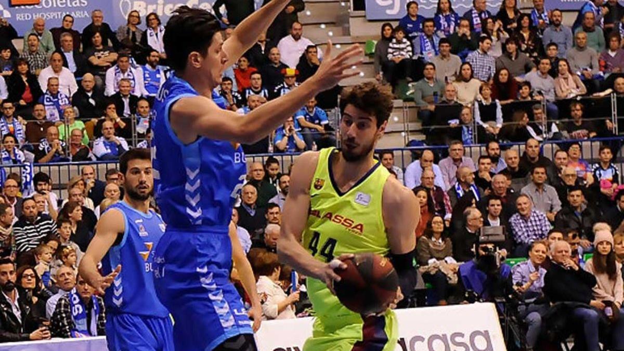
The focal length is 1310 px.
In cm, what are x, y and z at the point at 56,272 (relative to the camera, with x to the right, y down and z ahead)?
(-272, 103, 1391)

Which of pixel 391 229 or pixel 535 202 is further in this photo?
pixel 535 202

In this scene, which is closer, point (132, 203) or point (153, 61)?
point (132, 203)

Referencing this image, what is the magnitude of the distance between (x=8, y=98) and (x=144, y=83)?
211cm

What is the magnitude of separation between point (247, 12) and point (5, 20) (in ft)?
13.6

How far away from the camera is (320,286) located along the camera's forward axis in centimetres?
673

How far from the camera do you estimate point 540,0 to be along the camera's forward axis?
81.0 ft

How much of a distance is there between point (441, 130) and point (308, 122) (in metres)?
2.28

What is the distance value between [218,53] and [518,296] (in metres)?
9.05

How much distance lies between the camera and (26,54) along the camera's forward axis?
70.7ft

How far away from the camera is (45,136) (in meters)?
19.2

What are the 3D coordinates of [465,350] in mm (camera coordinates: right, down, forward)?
(1459, 1664, 12453)

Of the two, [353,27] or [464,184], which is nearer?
[464,184]

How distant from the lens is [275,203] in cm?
1659

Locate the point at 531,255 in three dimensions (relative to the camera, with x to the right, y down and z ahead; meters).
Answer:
(2.51, 0.91, 15.00)

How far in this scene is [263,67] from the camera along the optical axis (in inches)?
842

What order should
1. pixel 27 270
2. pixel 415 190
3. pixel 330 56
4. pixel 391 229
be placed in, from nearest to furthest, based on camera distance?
pixel 330 56, pixel 391 229, pixel 27 270, pixel 415 190

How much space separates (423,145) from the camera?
2002cm

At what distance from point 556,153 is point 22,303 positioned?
29.3 ft

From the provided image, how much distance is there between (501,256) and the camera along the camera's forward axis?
15.2m

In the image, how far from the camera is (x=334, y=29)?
24.3m

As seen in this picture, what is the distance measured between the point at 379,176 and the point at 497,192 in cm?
1145

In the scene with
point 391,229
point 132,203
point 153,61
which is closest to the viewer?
point 391,229
